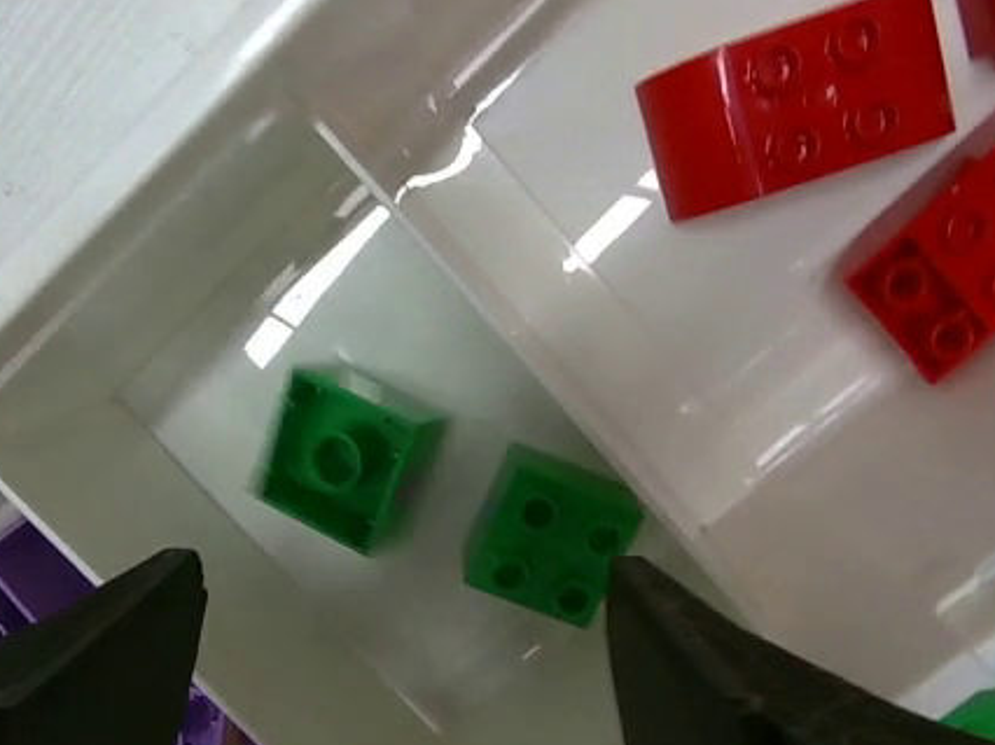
How wide is the red lego @ 802,101, so I know how far to open the claw? Roughly is fine. Write numbers in words.
Three centimetres
i need the depth for the green lego @ 349,461
Roughly is fine. Write numbers in words.
Twenty centimetres
Tell me how far into the scene the red lego @ 802,101 sits, measured from the camera. Roughly is fine. Write numbers in words.
Nineteen centimetres
Measure how far the red lego @ 802,101 and the green lego @ 349,461 are from each other. Roughly is fine. Write numbers in words.
Twelve centimetres
